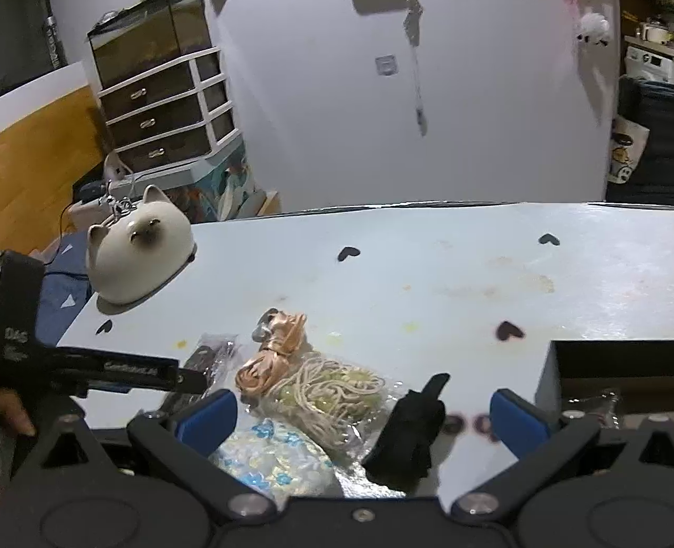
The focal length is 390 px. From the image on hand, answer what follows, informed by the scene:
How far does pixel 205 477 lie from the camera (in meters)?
0.06

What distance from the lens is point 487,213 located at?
0.51 m

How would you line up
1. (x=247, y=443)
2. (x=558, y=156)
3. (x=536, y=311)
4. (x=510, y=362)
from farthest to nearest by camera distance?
(x=558, y=156) > (x=536, y=311) > (x=510, y=362) > (x=247, y=443)

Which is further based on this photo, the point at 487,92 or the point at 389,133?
the point at 389,133

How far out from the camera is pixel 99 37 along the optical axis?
0.81 metres

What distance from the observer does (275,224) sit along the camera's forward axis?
591mm

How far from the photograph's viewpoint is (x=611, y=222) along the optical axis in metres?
0.44

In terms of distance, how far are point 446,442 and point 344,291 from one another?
0.697ft

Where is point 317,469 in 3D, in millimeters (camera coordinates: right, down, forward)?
(-15, 131, 240)

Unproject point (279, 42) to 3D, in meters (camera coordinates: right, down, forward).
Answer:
(-0.173, -0.660, 0.967)

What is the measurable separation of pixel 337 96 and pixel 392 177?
302 millimetres

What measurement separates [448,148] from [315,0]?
57.7 cm

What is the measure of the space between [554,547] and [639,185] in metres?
1.41

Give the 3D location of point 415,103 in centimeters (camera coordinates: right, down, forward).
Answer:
(21.3, -48.5, 101.6)

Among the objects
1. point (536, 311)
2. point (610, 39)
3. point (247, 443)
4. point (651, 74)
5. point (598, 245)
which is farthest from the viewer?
point (651, 74)

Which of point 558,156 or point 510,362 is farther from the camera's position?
point 558,156

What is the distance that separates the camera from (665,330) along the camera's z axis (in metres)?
0.29

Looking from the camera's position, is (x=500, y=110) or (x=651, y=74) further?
(x=651, y=74)

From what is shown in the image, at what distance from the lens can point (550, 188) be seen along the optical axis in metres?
1.07

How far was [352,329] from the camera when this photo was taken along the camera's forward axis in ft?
1.28

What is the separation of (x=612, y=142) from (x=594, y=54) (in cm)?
31.8

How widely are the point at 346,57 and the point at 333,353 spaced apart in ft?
2.97

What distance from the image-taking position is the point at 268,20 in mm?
927
